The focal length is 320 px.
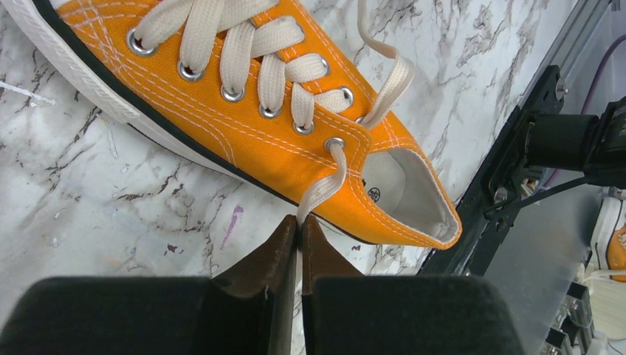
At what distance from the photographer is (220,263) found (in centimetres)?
18.3

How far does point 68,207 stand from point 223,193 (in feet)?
0.224

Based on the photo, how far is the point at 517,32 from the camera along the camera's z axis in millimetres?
337

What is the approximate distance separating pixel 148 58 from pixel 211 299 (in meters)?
0.105

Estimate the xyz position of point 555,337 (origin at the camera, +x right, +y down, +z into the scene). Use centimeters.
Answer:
(47.4, 30.9, 62.6)

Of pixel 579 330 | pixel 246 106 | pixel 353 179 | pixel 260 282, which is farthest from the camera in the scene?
pixel 579 330

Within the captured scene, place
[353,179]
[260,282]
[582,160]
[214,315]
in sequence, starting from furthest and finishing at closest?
[582,160] > [353,179] > [260,282] > [214,315]

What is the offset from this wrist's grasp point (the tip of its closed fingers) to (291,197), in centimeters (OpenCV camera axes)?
(-0.5, -1.0, 1.4)

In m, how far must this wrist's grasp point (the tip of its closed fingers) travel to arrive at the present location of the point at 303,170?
0.024

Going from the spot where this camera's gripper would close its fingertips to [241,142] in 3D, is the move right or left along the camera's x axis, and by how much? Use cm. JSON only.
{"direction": "left", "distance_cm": 2.5}

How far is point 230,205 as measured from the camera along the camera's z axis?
180 mm

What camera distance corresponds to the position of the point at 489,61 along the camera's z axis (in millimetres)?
314

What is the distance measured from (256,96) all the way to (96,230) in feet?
0.311

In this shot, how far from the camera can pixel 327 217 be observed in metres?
0.174

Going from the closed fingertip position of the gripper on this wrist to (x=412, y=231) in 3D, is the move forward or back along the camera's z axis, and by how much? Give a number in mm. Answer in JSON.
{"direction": "forward", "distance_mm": 32}

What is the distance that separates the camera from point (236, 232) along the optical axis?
18.5 cm

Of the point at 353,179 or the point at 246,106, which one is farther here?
the point at 353,179

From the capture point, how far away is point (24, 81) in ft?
0.394

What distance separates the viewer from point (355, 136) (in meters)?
0.142

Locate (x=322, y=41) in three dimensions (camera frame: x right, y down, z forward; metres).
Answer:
(0.003, -0.061, 0.139)

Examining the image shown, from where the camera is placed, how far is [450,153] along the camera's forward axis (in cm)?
30.4

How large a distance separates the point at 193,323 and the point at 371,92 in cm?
13.7

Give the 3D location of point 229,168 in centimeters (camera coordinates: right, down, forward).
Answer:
(-4.0, -0.6, 14.6)

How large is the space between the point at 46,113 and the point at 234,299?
13.4 cm

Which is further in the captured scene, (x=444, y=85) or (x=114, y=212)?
(x=444, y=85)

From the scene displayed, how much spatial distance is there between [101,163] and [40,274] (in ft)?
0.173
